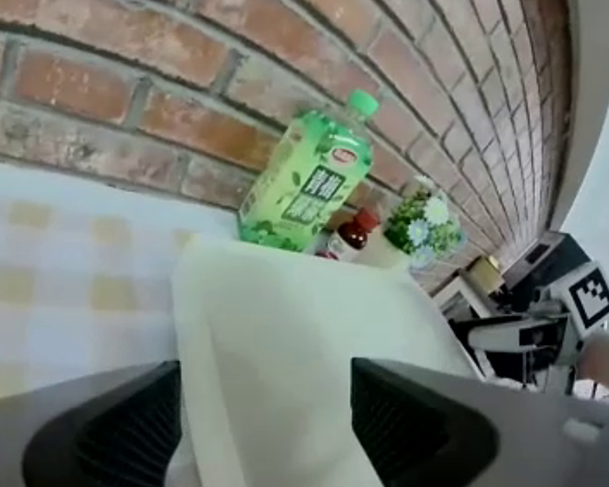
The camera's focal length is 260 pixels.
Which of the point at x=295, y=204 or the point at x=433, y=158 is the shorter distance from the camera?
the point at x=295, y=204
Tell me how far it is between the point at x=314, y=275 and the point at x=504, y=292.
1372 millimeters
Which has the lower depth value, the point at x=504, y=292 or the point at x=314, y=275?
the point at x=314, y=275
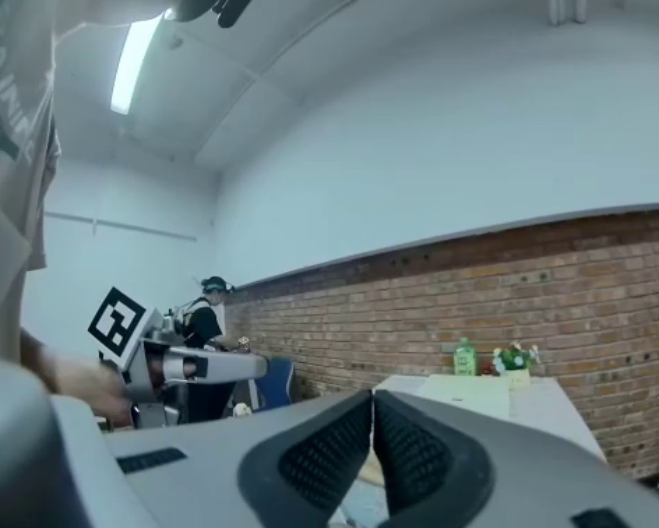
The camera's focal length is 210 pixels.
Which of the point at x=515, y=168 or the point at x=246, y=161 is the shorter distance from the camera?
the point at x=515, y=168
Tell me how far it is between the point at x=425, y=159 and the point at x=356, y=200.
430 millimeters
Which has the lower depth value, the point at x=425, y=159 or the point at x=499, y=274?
the point at x=499, y=274
